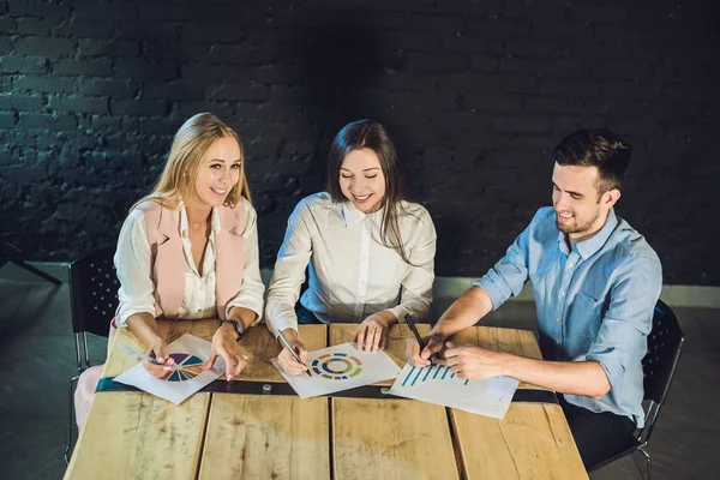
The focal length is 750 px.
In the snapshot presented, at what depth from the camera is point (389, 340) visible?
2.26 metres

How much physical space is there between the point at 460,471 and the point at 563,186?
957mm

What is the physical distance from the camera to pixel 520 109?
3.67 m

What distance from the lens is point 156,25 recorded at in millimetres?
3510

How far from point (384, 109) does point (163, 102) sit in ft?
3.52

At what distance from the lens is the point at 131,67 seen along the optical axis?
359 centimetres

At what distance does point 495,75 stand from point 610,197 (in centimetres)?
149

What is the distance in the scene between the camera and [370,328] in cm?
224

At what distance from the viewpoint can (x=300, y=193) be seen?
3852 millimetres

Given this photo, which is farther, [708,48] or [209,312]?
[708,48]

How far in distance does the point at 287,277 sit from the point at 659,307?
1.22 metres

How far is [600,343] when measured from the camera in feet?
7.01

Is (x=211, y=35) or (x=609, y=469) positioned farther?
(x=211, y=35)

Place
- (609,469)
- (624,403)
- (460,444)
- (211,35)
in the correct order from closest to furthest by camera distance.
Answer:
(460,444) < (624,403) < (609,469) < (211,35)

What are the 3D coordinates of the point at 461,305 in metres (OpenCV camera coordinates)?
(0.33, 0.21, 2.42)

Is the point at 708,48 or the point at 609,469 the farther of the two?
the point at 708,48

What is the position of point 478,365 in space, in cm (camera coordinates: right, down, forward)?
(32, 34, 203)

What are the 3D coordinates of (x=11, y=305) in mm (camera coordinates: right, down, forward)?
(-1778, 334, 3834)

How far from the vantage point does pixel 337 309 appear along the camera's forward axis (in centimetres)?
279

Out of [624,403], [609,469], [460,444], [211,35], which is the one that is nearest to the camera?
[460,444]

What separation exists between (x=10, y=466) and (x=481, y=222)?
2439mm

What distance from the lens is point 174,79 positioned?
11.8ft

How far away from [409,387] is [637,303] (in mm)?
714
